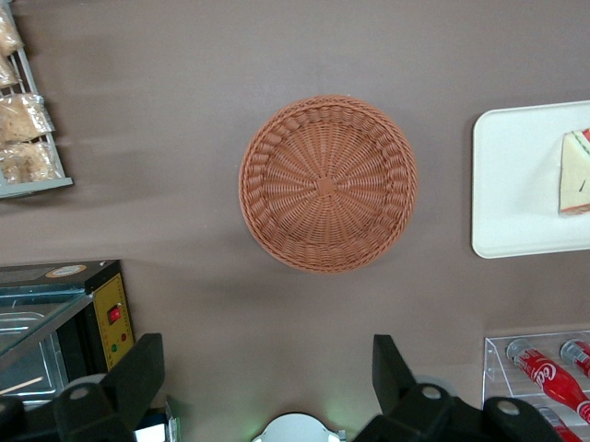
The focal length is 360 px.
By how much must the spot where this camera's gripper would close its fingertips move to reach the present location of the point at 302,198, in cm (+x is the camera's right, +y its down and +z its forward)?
(2.1, -10.1, 47.1)

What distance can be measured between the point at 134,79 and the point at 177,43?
9.5cm

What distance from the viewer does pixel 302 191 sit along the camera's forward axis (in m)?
0.632

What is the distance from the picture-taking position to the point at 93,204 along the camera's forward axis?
2.124 feet

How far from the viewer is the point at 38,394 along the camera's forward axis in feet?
1.890

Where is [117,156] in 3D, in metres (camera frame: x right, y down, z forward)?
(-0.317, -0.123, 0.627)

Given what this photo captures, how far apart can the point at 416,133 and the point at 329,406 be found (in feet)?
1.873

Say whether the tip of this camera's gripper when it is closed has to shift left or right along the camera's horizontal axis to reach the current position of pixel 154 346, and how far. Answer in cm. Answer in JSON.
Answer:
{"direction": "left", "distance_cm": 4.4}

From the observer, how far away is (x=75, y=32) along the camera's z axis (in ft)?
1.908

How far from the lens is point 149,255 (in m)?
0.669

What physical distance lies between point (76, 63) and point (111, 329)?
1.486ft

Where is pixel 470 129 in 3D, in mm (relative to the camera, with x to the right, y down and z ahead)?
(300, -167, 617)

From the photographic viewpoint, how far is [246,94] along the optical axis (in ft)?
1.979

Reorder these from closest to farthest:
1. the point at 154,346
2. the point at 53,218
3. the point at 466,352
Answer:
the point at 154,346 < the point at 53,218 < the point at 466,352

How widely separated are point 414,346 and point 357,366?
0.399 feet

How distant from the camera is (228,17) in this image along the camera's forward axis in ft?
1.890

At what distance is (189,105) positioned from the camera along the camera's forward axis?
0.607 m

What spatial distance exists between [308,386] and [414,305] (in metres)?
0.273

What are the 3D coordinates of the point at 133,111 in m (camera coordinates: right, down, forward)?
(-0.282, -0.196, 0.610)

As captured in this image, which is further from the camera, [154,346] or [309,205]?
[309,205]

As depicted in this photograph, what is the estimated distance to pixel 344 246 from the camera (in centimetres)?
64.4

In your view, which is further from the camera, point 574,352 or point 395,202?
point 574,352

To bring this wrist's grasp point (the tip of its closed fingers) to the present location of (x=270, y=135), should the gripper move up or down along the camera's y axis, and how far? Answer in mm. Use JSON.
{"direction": "up", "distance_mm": 198}

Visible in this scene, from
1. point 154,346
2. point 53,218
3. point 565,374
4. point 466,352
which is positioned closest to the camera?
point 154,346

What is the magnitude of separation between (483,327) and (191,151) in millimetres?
650

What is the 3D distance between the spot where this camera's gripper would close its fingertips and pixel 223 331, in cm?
57.9
